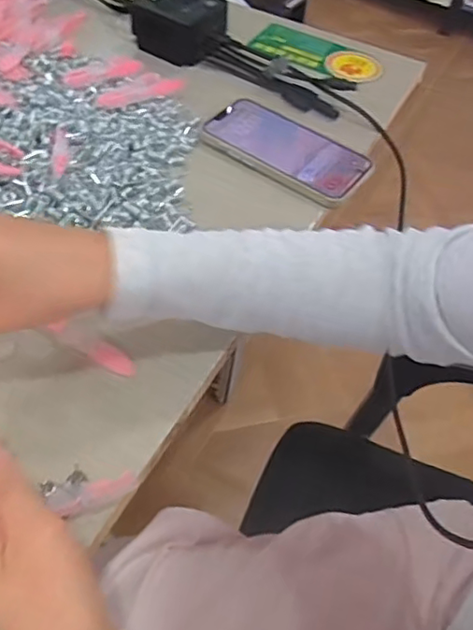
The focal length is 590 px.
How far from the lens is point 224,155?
50.6 centimetres

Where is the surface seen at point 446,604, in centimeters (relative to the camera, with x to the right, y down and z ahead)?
(14.3, 19.6, 42.6)

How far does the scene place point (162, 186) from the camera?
0.47 m

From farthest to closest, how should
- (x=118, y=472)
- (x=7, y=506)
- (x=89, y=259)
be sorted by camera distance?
1. (x=118, y=472)
2. (x=89, y=259)
3. (x=7, y=506)

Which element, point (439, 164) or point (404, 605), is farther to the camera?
point (439, 164)

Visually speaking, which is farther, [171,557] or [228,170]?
[228,170]

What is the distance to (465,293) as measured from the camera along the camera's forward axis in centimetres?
30.8

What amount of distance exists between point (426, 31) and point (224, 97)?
70.61 inches

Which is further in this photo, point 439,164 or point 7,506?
point 439,164

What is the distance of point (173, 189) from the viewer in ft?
1.55

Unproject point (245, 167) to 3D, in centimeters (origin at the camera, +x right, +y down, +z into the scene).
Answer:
(0.7, -12.7, 50.0)

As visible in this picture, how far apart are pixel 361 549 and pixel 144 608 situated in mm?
170

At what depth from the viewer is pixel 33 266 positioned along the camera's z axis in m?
0.29

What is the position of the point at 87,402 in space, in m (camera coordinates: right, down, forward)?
(-0.090, 0.052, 0.360)

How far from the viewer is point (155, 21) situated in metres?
0.57

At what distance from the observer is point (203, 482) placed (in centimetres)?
105.1

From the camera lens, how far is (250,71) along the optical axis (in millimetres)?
587

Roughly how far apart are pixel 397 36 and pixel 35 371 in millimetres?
2074

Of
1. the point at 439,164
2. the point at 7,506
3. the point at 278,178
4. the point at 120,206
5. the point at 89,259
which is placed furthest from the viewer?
the point at 439,164

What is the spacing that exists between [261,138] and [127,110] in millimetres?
123

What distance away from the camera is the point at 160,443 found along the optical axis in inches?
13.83

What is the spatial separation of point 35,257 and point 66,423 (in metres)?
0.11

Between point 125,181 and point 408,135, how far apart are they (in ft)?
4.95
